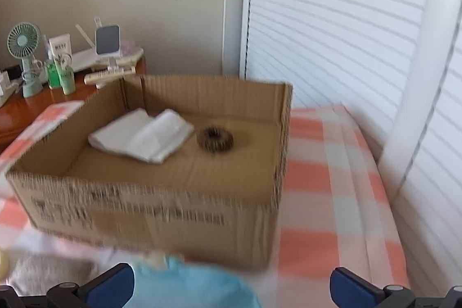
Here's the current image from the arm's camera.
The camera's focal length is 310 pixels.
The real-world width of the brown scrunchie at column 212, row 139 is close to 4 cm.
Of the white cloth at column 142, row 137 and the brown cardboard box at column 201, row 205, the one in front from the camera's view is the brown cardboard box.
